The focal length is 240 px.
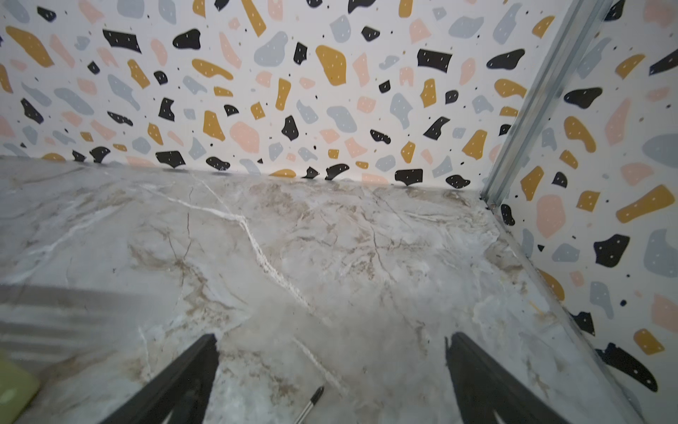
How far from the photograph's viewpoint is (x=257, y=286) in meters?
0.286

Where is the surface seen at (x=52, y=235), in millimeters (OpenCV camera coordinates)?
(-390, 35, 330)

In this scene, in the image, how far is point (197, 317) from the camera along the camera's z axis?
0.254 m

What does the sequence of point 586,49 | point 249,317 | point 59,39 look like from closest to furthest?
point 249,317 → point 586,49 → point 59,39

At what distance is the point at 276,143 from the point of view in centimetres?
46.8

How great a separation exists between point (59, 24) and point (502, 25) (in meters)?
0.676

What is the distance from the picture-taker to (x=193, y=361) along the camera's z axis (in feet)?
0.256

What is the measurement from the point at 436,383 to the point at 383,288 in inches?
3.90

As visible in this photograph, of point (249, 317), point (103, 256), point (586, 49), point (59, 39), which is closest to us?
point (249, 317)

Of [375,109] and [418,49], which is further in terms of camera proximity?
[375,109]

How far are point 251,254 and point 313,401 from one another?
178 mm

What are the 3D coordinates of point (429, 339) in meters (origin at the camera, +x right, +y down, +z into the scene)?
(0.101, 0.127, 0.248)

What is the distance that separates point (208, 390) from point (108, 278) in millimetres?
297

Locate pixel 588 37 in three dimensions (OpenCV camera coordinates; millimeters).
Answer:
(349, -219, 324)

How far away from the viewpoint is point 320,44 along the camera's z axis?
14.55 inches

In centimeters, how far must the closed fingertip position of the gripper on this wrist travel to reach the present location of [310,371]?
15.7

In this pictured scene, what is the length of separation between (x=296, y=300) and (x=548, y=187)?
1.370 feet

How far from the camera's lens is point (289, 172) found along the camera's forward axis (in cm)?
50.3

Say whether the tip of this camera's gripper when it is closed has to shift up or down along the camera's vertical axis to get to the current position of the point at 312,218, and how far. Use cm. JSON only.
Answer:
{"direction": "up", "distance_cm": 3.6}

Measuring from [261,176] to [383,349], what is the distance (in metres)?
0.372

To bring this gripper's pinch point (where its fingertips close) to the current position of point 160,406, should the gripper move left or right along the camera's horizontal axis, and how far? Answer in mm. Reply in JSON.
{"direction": "left", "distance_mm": 45}

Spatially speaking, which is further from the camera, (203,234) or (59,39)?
(59,39)

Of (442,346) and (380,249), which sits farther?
(380,249)

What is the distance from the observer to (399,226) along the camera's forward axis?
0.377 meters

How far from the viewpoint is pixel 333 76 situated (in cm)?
39.4

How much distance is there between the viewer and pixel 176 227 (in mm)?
353

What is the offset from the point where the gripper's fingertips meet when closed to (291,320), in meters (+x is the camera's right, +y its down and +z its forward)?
(-0.044, 0.062, 0.162)
